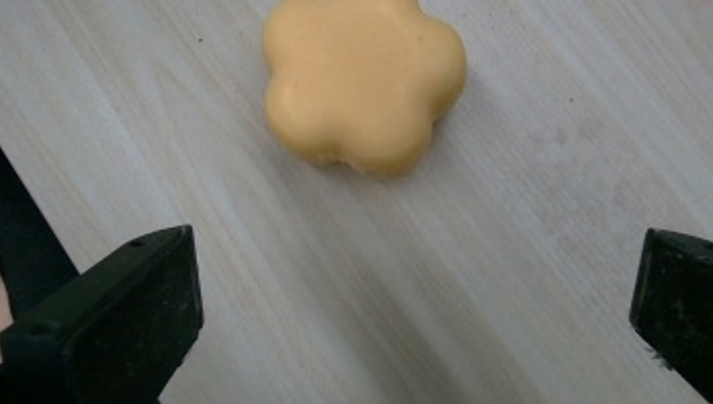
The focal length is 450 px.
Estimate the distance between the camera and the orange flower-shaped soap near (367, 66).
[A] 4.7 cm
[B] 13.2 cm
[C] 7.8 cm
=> B
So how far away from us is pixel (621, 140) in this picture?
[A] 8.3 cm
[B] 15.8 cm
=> B
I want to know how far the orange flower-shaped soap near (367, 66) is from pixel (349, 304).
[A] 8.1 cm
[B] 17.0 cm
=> A
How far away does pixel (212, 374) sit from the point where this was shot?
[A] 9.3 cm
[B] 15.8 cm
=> B
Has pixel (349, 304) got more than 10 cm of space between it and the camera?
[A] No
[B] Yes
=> B
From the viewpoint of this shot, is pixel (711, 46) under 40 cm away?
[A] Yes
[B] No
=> A
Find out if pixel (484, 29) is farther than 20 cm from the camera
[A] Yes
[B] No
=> B
